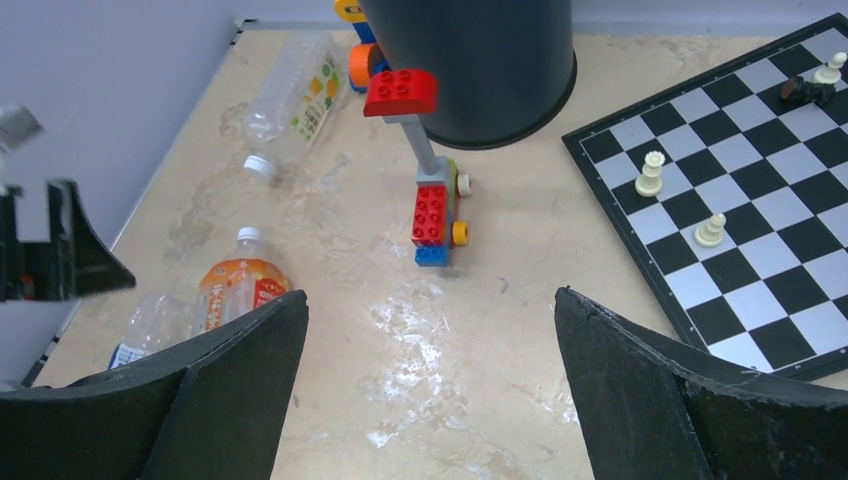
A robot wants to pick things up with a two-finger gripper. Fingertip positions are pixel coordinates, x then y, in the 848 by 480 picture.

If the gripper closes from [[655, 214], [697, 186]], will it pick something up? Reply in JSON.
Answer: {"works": false, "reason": "misses"}

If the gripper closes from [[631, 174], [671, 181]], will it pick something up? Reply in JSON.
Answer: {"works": true}

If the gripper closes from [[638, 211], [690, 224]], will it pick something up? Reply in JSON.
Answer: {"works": false, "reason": "misses"}

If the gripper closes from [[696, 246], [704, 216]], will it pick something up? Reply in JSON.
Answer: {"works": true}

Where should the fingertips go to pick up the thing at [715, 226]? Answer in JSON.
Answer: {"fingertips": [[671, 228], [751, 241]]}

